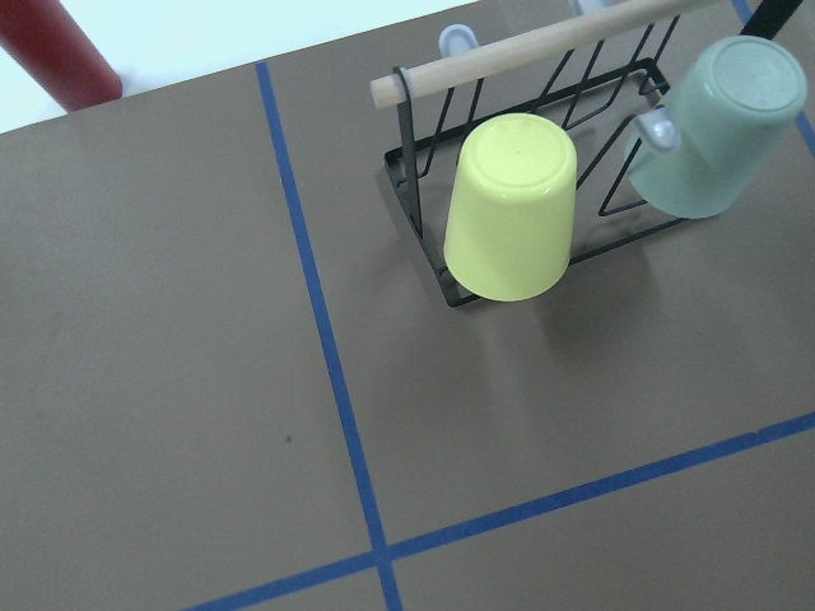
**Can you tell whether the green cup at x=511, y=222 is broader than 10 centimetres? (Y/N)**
N

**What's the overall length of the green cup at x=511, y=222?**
~10.4 centimetres

